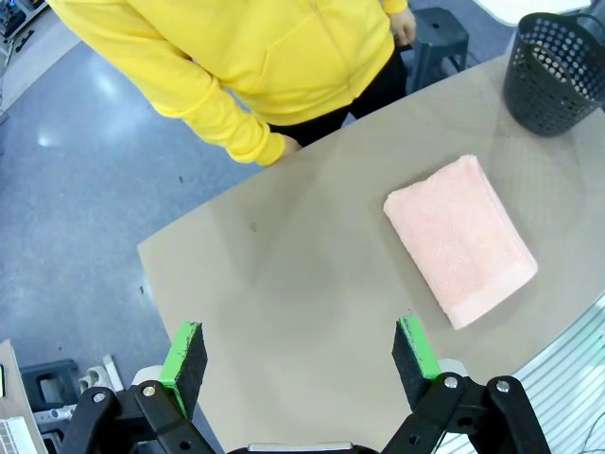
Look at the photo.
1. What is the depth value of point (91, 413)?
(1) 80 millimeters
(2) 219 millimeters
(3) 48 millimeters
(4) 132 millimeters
(1) 80 millimeters
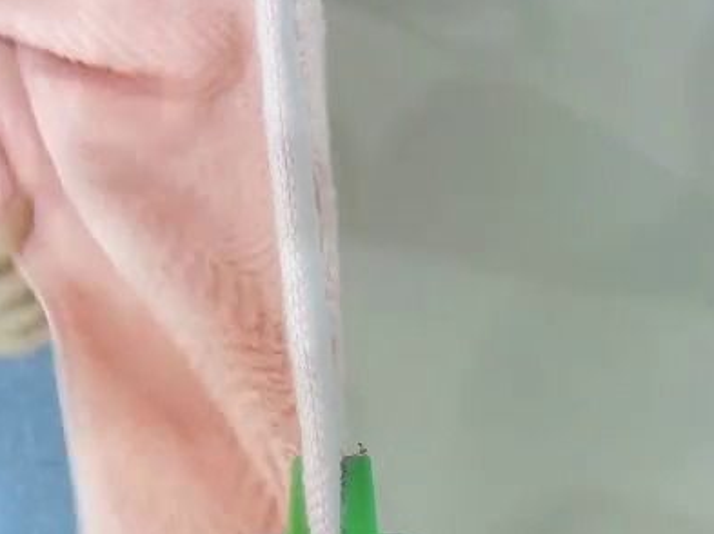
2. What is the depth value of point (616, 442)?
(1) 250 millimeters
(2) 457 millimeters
(2) 457 millimeters
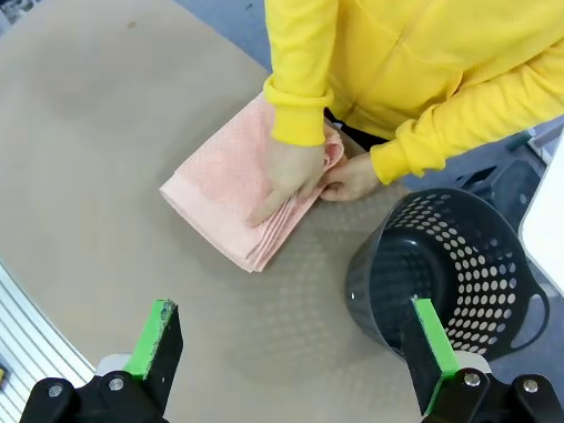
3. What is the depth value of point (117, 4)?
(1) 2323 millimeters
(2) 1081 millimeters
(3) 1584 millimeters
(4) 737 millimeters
(4) 737 millimeters
